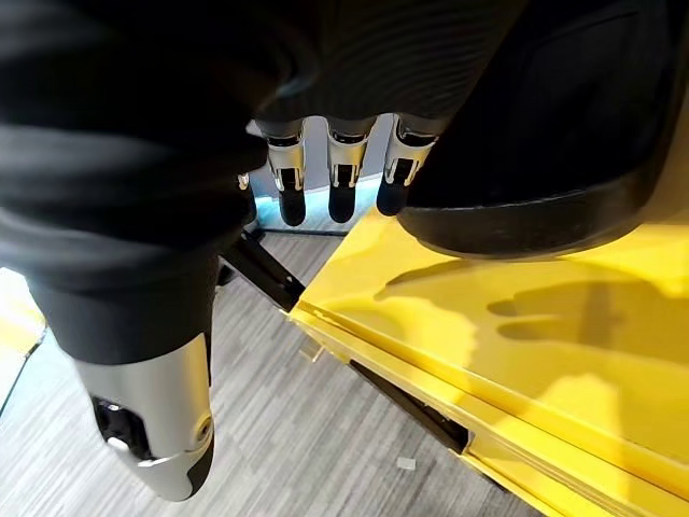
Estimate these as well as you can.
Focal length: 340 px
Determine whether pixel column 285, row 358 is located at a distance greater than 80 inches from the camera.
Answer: no
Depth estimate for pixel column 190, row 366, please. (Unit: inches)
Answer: approximately 2.8 inches
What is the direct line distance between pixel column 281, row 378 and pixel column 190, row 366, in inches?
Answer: approximately 42.9 inches
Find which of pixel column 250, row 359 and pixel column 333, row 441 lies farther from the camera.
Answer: pixel column 250, row 359
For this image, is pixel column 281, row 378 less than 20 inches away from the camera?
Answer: no
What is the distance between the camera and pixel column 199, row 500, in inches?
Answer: approximately 38.9 inches
